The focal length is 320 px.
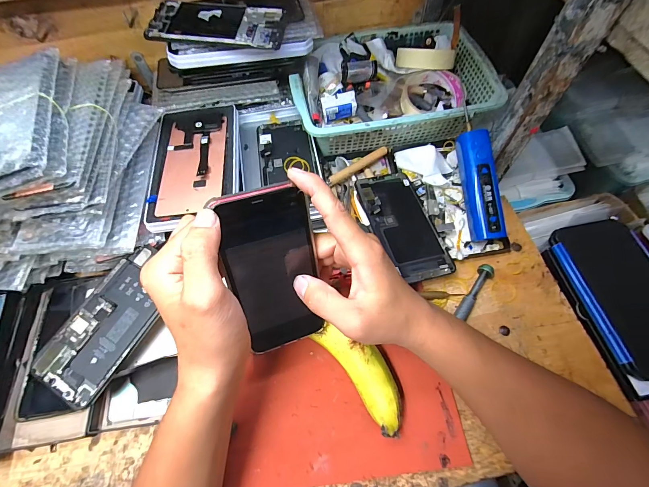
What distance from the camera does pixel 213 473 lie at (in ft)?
0.774

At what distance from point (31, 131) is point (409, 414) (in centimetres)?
42.0

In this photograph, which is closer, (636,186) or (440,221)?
(440,221)

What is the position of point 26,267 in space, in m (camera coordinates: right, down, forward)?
(-0.319, 0.025, 0.339)

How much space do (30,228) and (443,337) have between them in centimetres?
40.6

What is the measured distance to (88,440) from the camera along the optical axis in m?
0.310

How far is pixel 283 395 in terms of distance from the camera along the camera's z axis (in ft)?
1.040

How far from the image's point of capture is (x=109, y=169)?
1.052ft

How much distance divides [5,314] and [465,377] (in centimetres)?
45.8

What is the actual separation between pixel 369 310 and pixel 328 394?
13.2 cm

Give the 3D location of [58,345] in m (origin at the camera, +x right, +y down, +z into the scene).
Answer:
(-0.261, 0.100, 0.311)

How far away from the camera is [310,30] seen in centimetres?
37.4

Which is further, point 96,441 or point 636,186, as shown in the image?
point 636,186

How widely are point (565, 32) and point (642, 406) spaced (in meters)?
0.370

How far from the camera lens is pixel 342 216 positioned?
9.35 inches

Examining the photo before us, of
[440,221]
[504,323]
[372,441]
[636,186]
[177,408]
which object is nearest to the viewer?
[177,408]

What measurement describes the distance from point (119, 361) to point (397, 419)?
267 mm

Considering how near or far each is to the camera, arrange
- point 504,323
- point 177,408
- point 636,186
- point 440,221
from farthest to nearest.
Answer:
point 636,186, point 440,221, point 504,323, point 177,408

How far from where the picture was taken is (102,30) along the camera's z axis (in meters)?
0.408

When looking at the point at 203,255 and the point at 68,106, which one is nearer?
the point at 203,255

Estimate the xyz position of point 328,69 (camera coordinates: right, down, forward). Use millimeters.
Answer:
(6, -257, 467)

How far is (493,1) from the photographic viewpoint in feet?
2.176

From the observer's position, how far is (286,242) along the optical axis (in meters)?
0.258
